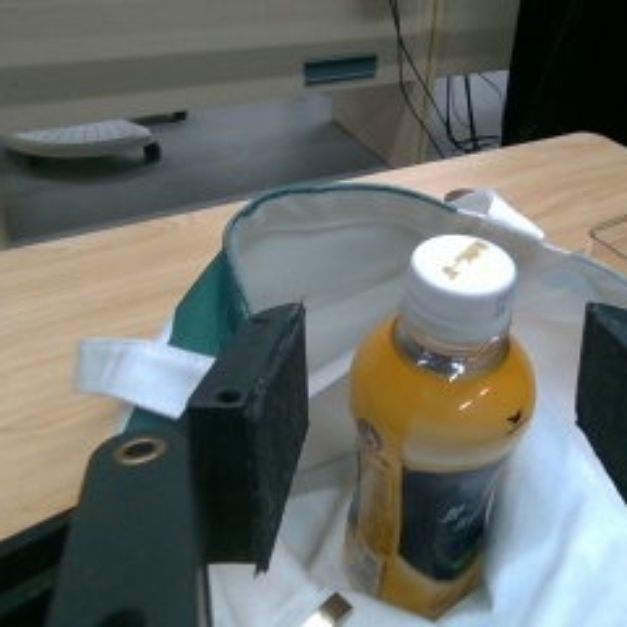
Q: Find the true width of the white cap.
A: around 1.1 inches
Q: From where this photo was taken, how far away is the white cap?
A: around 5.8 inches
